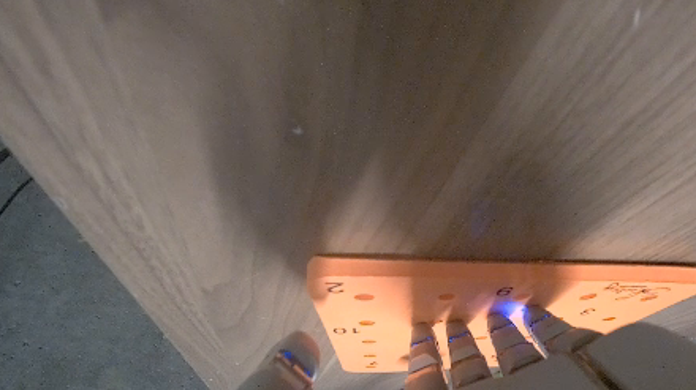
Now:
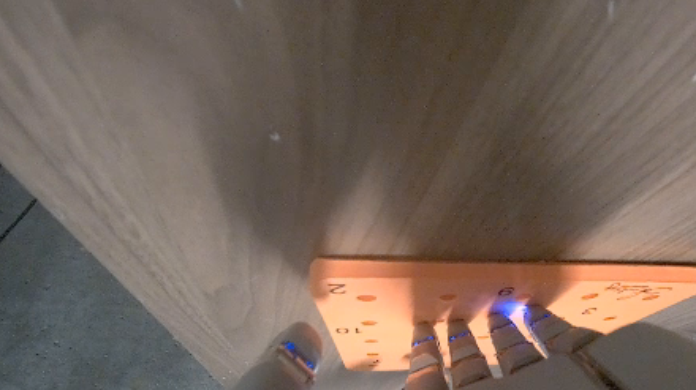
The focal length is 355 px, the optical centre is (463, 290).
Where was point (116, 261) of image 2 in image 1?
[115, 253]
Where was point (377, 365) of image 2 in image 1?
[374, 366]
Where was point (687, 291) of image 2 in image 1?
[684, 291]
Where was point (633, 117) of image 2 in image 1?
[646, 124]
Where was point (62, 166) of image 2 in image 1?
[73, 153]
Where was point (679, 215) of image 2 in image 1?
[679, 221]
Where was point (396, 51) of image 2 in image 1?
[427, 50]
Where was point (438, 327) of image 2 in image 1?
[437, 327]
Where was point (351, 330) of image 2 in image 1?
[349, 330]
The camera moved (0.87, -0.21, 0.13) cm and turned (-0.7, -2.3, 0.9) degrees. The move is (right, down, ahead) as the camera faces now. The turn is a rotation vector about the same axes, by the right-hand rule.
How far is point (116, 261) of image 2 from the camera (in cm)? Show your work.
Same point in image 1: (115, 253)
Lens distortion: small
Corrected for the turn = (115, 253) rotated by (0.7, 2.3, -0.9) degrees = (141, 255)
Disparity in x = 141 − 116 = 25 px
Pixels from centre = 141 − 463 = -322 px
Depth = (focal length × move right − pixels from centre × move ahead) ÷ disparity = (355 × 0.87 − (-322) × 0.13) ÷ 25 = (308.85 − (-41.86)) ÷ 25 = 350.71 ÷ 25 = 14.0 cm
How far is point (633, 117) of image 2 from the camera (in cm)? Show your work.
Same point in image 1: (646, 124)
Lens distortion: small, but non-square pixels can throw off triangulation
Depth by eye ≈ 9.4 cm
